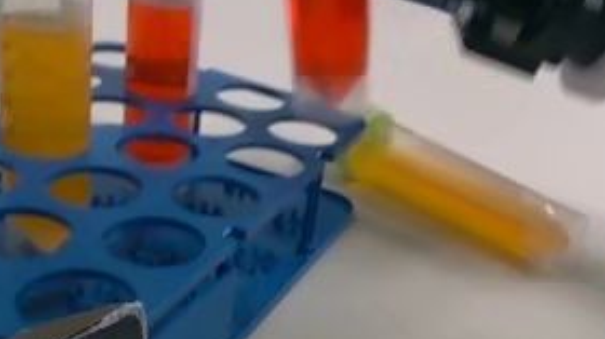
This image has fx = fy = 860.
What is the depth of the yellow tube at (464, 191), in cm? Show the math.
Actual span ≈ 3.2 cm
Endpoints: (445, 229), (479, 164)
Span in pixels = √((479 - 445)² + (229 - 164)²) = 73 px
Distance = focal length · actual span / span in pixels = 860 · 3.2 / 73 = 37.7 cm
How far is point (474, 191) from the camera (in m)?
0.364
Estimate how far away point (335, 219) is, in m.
0.357
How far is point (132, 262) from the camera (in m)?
0.247
